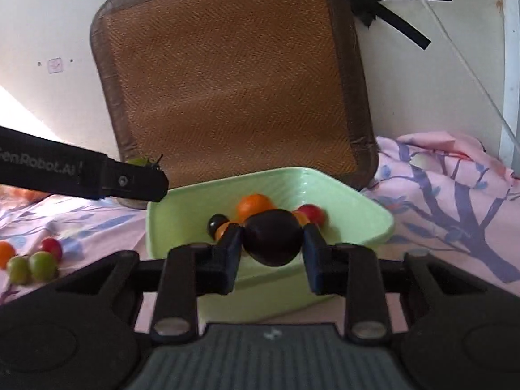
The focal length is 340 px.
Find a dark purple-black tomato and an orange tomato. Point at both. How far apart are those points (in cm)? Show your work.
Dark purple-black tomato: pixel (271, 233), depth ≈ 13.4 cm
Orange tomato: pixel (3, 252), depth ≈ 25.8 cm
Difference across the image ≈ 29.3 cm
Depth difference = 25.8 - 13.4 = 12.4 cm
Total distance = √(difference across the image² + depth difference²) = √(29.3² + 12.4²) = 31.8 cm
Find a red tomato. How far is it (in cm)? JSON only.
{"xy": [50, 244], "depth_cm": 27.5}
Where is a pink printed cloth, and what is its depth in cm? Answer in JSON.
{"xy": [458, 205], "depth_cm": 32.7}
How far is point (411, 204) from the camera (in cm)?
34.6
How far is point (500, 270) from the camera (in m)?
0.213
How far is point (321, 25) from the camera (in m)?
0.420
